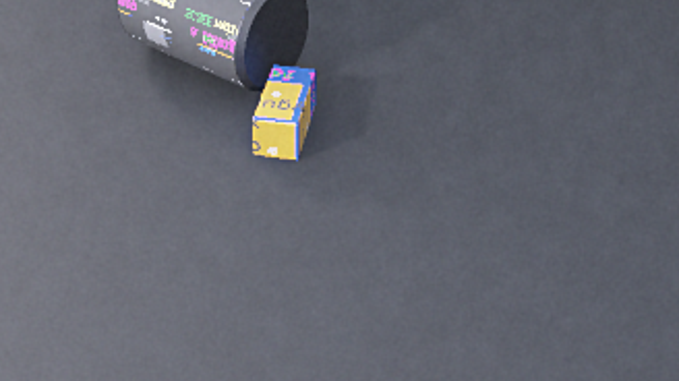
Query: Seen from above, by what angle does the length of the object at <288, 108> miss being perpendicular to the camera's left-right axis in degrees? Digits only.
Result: 8
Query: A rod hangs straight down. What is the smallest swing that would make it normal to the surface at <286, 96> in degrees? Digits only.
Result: 0
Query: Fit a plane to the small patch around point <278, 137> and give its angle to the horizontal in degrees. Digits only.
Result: 90
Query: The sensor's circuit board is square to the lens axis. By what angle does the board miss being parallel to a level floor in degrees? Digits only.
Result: 53
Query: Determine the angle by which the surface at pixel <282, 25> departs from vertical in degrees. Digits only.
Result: 0
